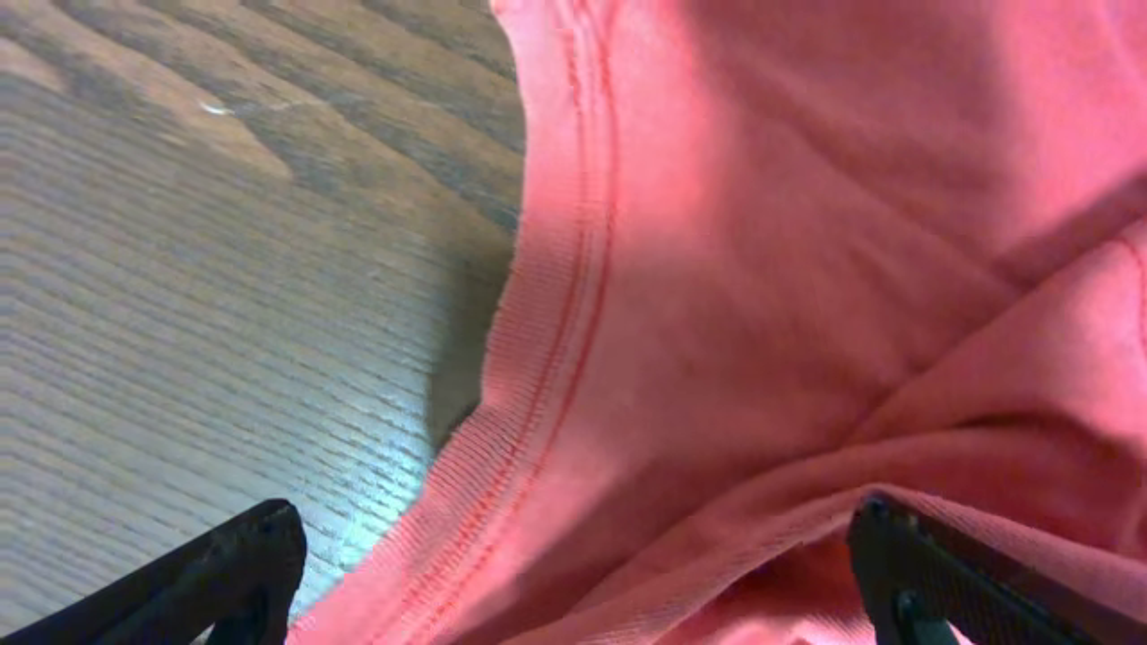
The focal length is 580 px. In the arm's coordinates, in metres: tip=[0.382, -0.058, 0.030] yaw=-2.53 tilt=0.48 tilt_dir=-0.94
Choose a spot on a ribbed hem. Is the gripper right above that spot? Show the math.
Ribbed hem: at (540, 361)
Where the gripper would land: (574, 473)
Error right in the image ~ -0.007 m
Error up in the image ~ 0.026 m
Image right, in the arm's axes = (cos(yaw), sin(yaw)) = (cos(-2.53), sin(-2.53)) = (-0.819, -0.574)
Image up, in the arm's axes = (-sin(yaw), cos(yaw)) = (0.574, -0.819)
Move = error right * image right + error up * image up = -0.007 * (-0.819, -0.574) + 0.026 * (0.574, -0.819) = (0.021, -0.017) m
Goal = tip + move = (0.382, -0.058) + (0.021, -0.017) = (0.403, -0.075) m
Length of the move = sqrt(0.021**2 + (-0.017)**2) = 0.027 m
Lined up (within 0.02 m)? 0.027 >= 0.02, so no
